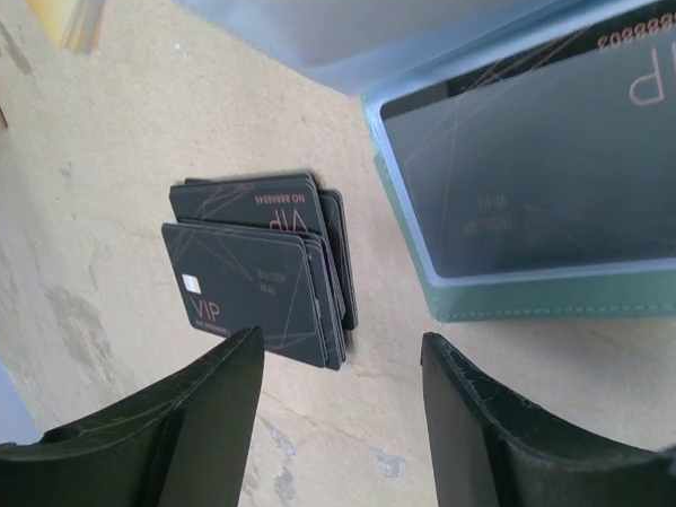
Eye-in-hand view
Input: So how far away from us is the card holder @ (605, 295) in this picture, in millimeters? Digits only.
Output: 119
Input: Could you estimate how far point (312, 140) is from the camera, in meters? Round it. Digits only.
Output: 0.17
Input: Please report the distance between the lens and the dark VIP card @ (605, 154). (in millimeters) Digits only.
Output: 104
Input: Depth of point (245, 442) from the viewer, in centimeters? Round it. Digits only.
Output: 12
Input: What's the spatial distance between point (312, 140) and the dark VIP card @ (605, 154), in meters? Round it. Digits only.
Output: 0.09
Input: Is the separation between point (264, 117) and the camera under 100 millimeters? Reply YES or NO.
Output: NO
